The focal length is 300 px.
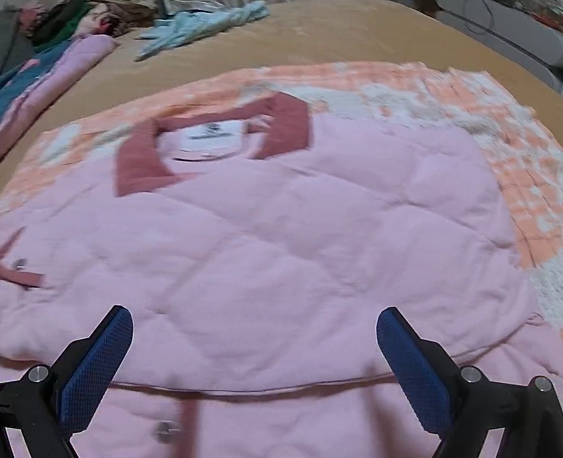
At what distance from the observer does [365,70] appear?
427 millimetres

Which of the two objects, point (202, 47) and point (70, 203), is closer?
point (70, 203)

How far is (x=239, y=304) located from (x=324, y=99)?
0.330 m

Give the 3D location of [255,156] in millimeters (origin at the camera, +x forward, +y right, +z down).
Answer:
(279, -24, -69)

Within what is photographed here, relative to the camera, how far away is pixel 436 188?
19.9 centimetres

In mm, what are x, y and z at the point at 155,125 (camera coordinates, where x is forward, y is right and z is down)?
(347, -161, -134)

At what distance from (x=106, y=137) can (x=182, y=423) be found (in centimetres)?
44.6

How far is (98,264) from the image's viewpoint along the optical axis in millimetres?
168

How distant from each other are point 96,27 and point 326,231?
191.7cm

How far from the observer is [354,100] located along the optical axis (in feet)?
1.247

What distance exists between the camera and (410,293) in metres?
0.157

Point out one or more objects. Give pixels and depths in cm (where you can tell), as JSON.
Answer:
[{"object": "tan bed", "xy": [356, 32], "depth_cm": 65.5}, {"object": "orange-and-white checked blanket", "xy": [552, 209]}]

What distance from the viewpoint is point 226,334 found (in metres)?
0.147

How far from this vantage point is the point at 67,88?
76.0 cm

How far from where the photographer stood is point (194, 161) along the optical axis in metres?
0.304

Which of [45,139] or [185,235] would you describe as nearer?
[185,235]

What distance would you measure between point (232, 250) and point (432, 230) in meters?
0.129

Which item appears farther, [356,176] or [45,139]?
[45,139]
